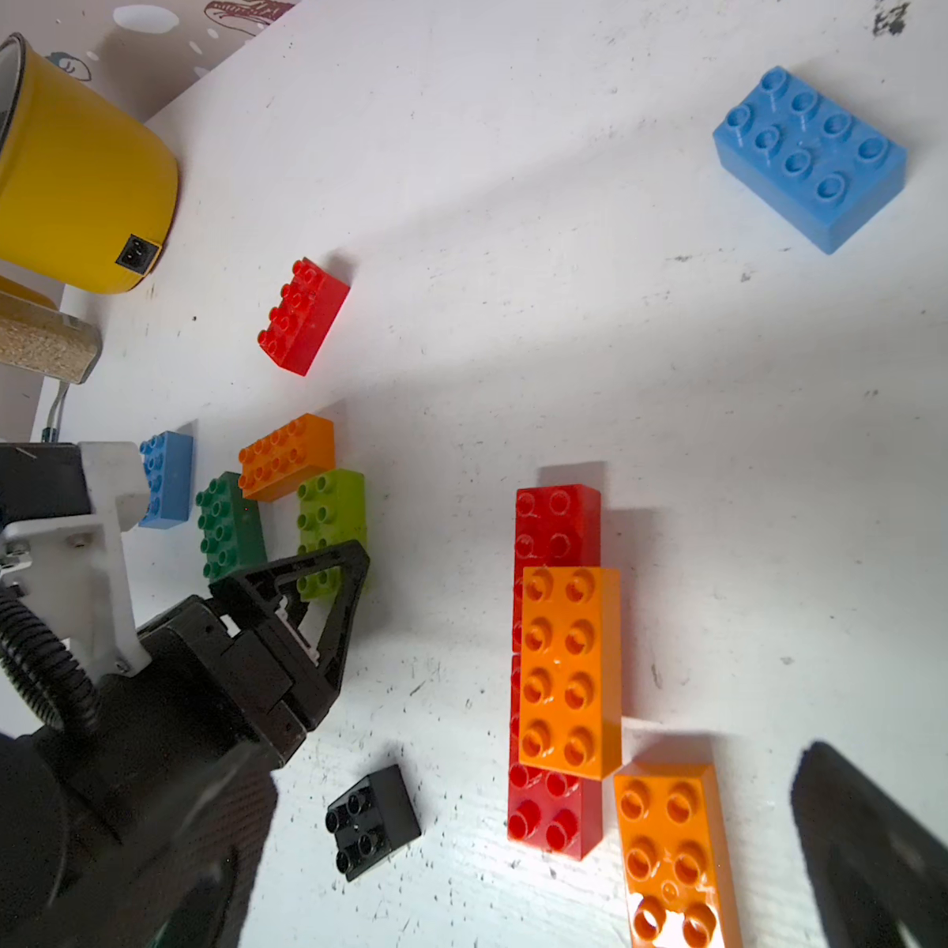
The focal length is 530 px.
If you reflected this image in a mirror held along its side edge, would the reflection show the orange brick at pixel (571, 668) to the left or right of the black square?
Left.
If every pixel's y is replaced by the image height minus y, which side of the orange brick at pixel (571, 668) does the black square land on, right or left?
Left.
